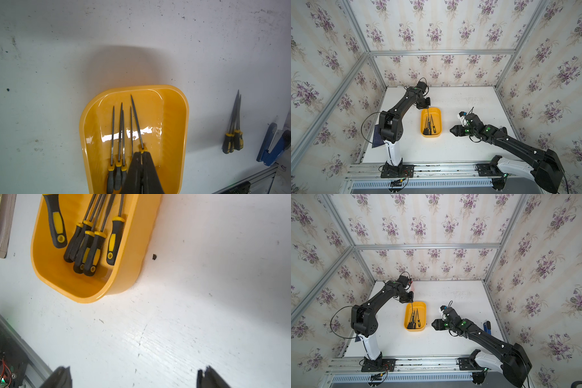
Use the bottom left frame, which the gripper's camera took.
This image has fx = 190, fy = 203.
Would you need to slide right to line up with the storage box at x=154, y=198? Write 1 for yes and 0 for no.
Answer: 1
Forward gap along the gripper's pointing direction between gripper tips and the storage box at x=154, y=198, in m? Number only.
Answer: 0.163
